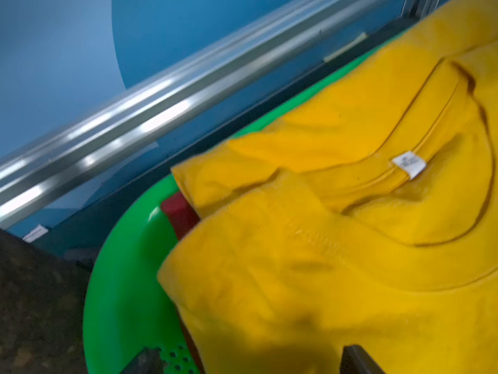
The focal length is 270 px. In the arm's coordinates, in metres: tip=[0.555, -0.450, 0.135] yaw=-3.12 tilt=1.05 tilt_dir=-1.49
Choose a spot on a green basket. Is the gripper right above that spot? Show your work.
Green basket: pixel (130, 320)
Where the gripper would land: (256, 347)
Error right in the image ≈ -0.063 m
Error up in the image ≈ 0.012 m
Image right, in the arm's axes = (cos(yaw), sin(yaw)) = (cos(-3.12), sin(-3.12)) = (-1.000, -0.022)
Image up, in the arm's axes = (-sin(yaw), cos(yaw)) = (0.022, -1.000)
Move = error right × image right + error up × image up = -0.063 × (-1.000, -0.022) + 0.012 × (0.022, -1.000) = (0.063, -0.011) m
New position = tip + move = (0.555, -0.450) + (0.063, -0.011) = (0.618, -0.461) m
Length of the move = √(0.063² + (-0.011)²) = 0.064 m
Lined up (within 0.02 m)? 0.064 ≥ 0.02, so no
